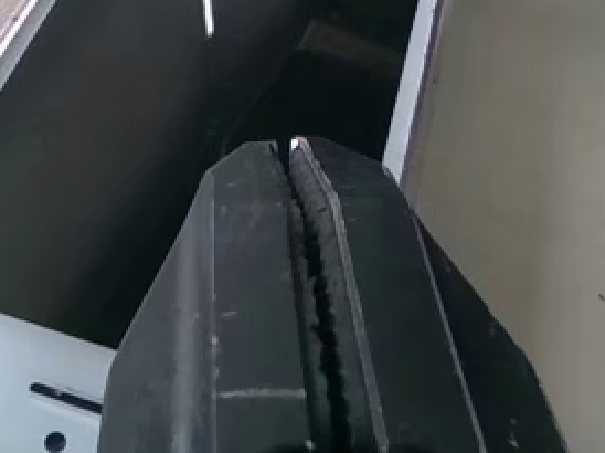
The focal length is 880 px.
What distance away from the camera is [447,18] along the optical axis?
0.144 meters

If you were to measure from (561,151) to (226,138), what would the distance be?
0.173 ft

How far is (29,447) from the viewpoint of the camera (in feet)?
0.303

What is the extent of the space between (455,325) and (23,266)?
0.057 metres

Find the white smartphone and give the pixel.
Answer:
(162, 96)

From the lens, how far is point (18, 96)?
0.373ft

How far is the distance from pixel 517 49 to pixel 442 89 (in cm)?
1.8

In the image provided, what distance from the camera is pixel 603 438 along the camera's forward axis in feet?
0.376

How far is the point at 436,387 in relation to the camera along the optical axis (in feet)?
0.203

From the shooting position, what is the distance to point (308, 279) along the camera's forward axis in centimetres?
7.0

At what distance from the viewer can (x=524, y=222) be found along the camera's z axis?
0.129 metres

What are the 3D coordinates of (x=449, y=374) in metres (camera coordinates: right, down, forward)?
(0.010, 0.010, 0.063)

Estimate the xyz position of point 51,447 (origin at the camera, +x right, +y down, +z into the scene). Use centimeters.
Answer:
(-2.7, 2.4, 9.4)

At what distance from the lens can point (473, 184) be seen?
0.130 meters
